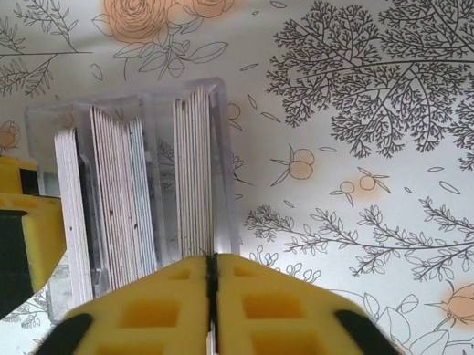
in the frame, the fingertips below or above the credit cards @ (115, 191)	below
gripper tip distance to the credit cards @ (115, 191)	5.5 centimeters
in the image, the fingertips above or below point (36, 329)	above
